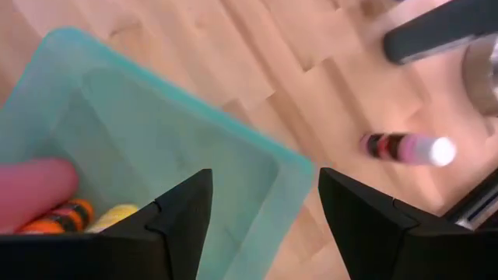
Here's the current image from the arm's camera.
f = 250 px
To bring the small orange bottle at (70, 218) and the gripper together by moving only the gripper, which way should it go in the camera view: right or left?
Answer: Left.
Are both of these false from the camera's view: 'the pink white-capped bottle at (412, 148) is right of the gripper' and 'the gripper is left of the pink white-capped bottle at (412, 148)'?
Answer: No.
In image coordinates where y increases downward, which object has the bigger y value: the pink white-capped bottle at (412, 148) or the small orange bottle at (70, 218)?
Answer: The small orange bottle.
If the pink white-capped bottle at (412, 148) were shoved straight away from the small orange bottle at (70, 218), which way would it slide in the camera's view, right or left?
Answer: Right.
